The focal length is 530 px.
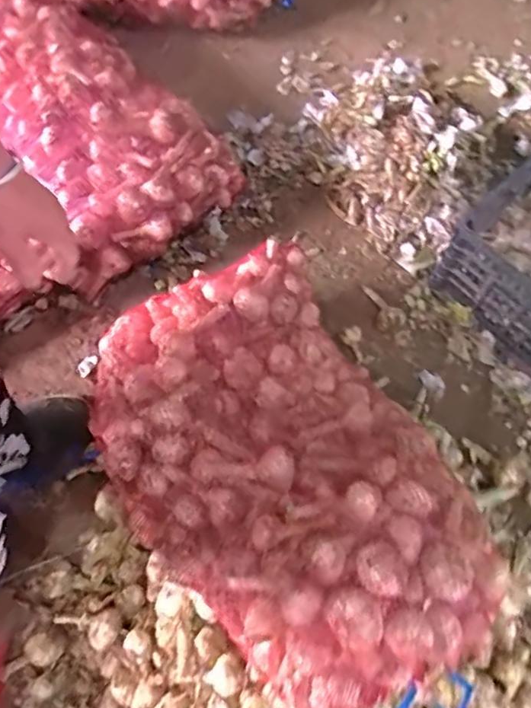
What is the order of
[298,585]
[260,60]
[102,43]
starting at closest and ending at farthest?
[298,585] → [102,43] → [260,60]

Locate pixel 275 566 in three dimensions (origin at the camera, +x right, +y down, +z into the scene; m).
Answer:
(0.013, 0.233, 0.597)

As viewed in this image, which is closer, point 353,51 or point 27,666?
point 27,666

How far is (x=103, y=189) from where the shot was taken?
3.084 ft

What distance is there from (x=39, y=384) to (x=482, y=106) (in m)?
1.154

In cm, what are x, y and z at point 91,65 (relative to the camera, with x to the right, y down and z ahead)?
(-31.1, -52.2, 94.5)

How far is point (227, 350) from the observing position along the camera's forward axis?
2.712 feet

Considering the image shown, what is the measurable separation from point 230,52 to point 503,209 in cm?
72.8

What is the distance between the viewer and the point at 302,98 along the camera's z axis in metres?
1.169

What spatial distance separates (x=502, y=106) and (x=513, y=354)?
57.8cm

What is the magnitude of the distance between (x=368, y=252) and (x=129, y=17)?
80.3 cm

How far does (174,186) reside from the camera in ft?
3.144

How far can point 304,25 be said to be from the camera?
118.1cm

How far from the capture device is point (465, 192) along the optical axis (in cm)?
110.8

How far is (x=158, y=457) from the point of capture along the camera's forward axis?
2.347ft

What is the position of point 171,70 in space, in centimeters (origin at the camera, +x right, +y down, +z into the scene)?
(-22.3, -67.7, 123.7)

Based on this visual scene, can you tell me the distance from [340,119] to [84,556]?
0.985 meters

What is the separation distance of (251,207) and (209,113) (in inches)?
10.83

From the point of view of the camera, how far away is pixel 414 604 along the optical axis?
0.555 m

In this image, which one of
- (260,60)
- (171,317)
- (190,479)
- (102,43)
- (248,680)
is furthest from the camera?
(260,60)

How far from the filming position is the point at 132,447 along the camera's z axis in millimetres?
731

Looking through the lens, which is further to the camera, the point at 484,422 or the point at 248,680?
the point at 484,422

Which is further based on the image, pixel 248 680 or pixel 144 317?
pixel 144 317
